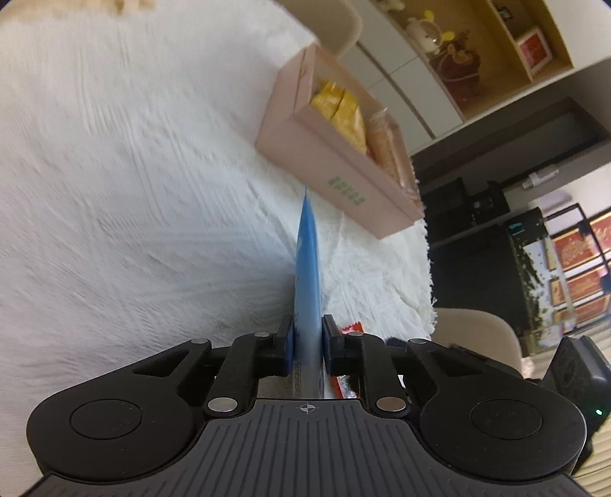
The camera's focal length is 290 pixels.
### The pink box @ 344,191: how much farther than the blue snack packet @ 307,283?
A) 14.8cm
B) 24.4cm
A

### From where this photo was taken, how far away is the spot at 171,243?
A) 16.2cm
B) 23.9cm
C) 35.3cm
A

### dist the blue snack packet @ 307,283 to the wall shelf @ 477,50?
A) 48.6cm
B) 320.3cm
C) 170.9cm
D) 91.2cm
C

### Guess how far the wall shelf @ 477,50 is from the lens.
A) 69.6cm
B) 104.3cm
B

